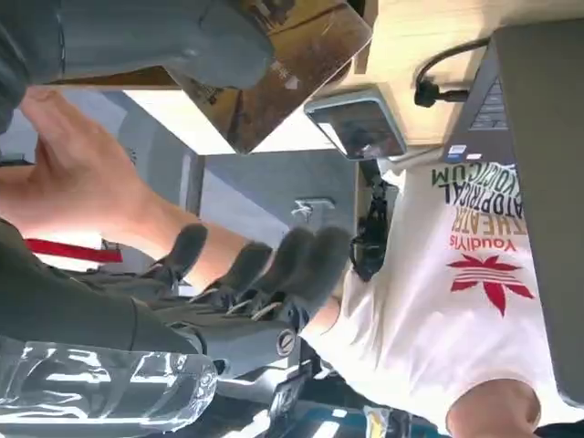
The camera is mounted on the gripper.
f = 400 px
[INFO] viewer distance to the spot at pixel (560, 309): 0.19 meters
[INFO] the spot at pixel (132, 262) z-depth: 1.18 meters
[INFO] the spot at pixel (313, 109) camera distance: 0.42 meters
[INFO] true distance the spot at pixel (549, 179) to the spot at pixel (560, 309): 0.08 meters
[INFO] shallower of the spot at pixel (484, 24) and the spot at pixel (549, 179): the spot at pixel (549, 179)
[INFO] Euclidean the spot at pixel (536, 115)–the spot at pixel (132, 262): 1.15 meters
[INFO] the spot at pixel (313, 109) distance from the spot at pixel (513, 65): 0.19 meters
